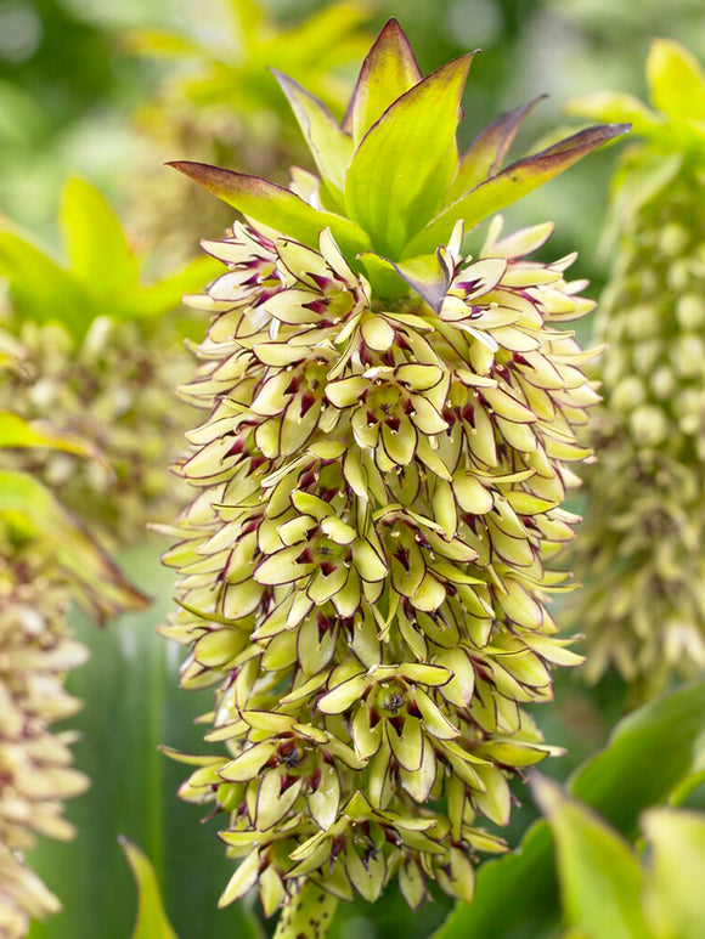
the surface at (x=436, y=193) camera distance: 32 centimeters
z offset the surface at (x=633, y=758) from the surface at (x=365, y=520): 7 centimeters
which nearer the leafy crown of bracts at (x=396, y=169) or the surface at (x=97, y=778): the leafy crown of bracts at (x=396, y=169)
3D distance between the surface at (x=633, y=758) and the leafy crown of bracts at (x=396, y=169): 15 centimeters
